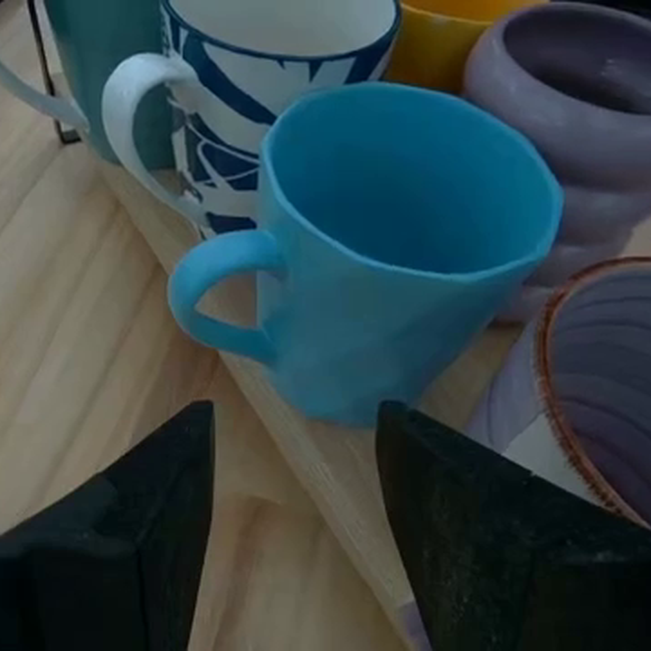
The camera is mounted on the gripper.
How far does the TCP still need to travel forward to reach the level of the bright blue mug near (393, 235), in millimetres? 126
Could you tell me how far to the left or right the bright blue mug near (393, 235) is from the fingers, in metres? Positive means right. +0.043
